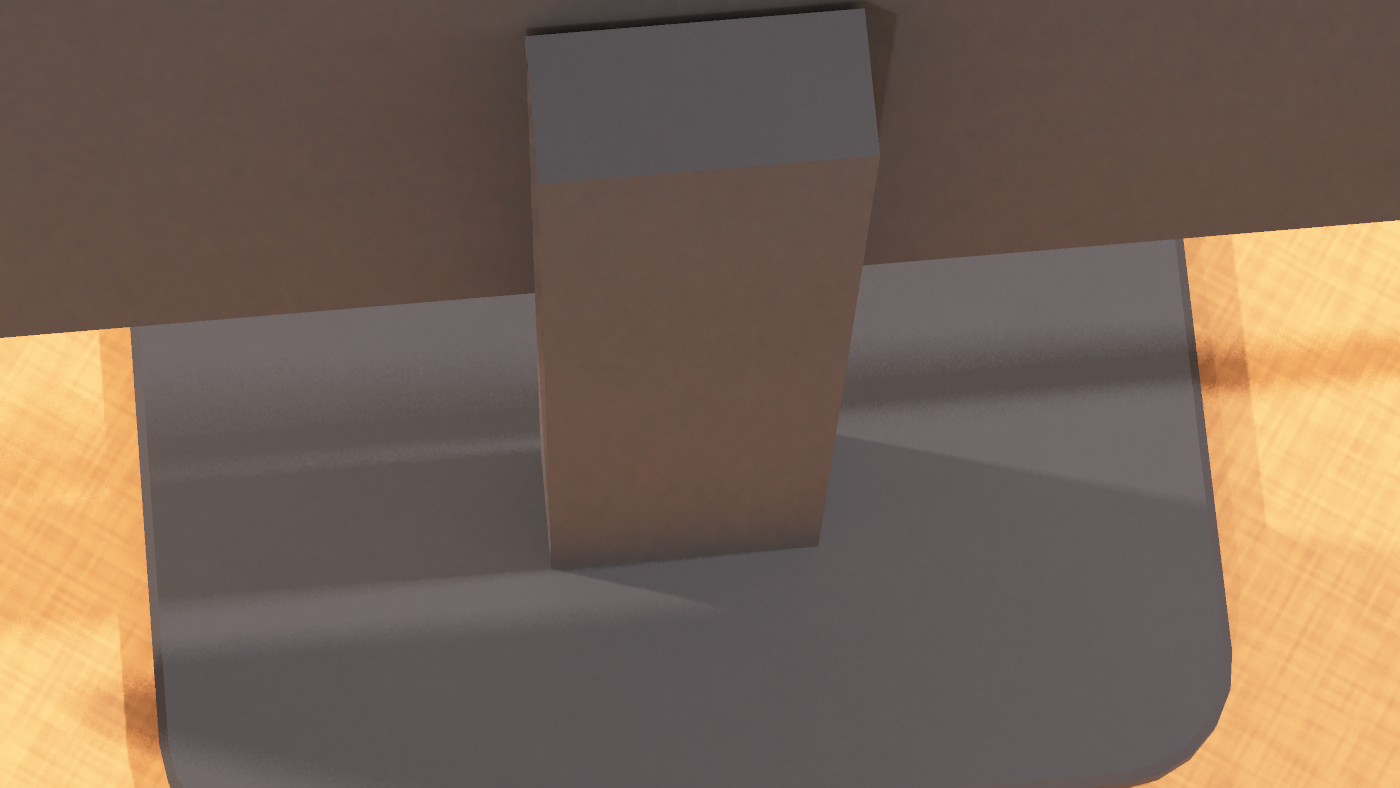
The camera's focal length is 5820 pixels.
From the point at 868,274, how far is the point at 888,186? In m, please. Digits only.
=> 0.167
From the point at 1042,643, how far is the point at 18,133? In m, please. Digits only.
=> 0.304
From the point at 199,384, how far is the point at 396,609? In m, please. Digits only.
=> 0.063
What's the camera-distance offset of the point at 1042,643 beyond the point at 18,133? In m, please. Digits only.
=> 0.223
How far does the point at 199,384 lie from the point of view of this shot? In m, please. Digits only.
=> 1.202
